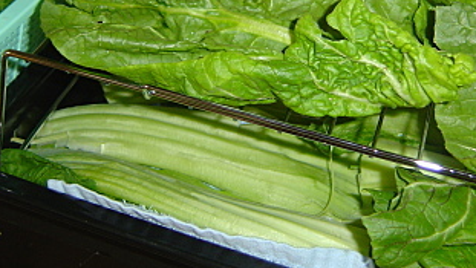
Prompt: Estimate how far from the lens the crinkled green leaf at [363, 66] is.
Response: Roughly 673 millimetres from the viewpoint.

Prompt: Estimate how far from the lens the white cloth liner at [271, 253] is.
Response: Roughly 704 millimetres from the viewpoint.

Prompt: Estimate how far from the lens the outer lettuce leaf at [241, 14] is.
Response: Roughly 715 millimetres from the viewpoint.

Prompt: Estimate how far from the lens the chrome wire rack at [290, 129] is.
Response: Roughly 662 millimetres from the viewpoint.

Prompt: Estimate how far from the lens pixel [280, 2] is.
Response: Roughly 716 millimetres from the viewpoint.

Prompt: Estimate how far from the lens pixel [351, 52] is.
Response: Roughly 672 millimetres from the viewpoint.

